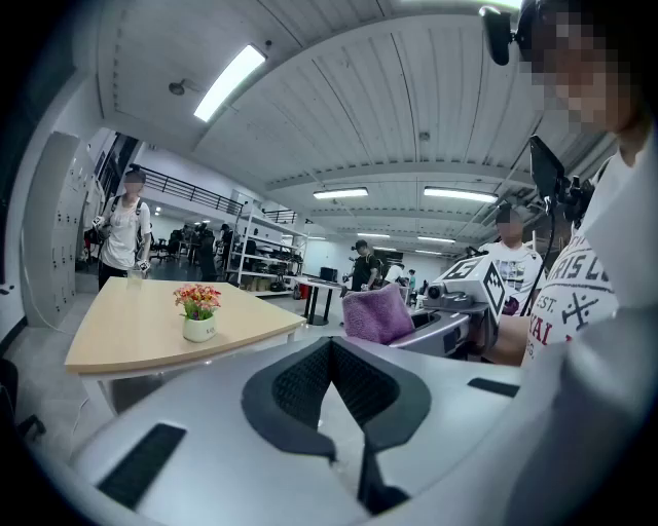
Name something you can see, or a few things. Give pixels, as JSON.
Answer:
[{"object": "flower pot", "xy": [199, 328]}]

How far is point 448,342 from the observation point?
0.12 metres

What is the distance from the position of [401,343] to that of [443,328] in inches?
1.81

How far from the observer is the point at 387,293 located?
0.15 meters

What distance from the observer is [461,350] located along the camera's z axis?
13.0 cm

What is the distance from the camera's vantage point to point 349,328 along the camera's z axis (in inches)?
5.49

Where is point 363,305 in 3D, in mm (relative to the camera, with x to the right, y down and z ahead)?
(33, 41, 144)

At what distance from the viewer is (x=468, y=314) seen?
12.9 centimetres

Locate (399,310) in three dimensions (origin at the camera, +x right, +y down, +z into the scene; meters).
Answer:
(0.073, 0.050, 0.150)

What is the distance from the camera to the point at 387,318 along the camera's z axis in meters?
0.14

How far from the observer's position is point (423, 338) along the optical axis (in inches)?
4.85

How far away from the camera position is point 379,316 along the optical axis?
0.470ft
